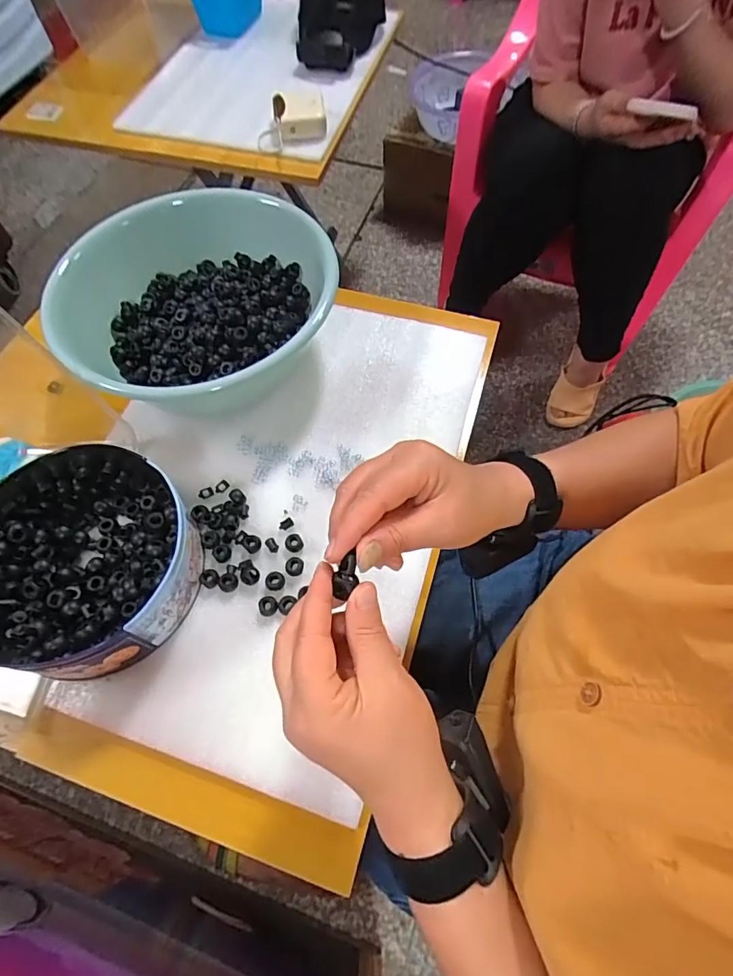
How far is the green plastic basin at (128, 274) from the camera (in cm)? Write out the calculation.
Opposite edges: (41, 300), (335, 300)
Actual span: about 32.8 cm
Span in pixels = 335 - 41 = 294 px
Focal length: about 470 px
Distance from the camera = focal length * actual span / span in pixels = 470 * 32.8 / 294 = 52.4 cm
